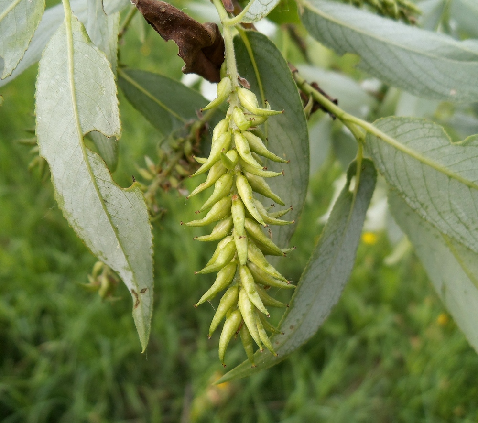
the willow leaf at column 83, row 168 camera depth (inches): 5.6
pixel column 139, row 212 depth (from camera) (inches): 5.6
range to the green seed capsule at column 249, row 316 (inches): 5.2
depth at the seed capsule cluster at column 239, row 222 (inches): 5.2
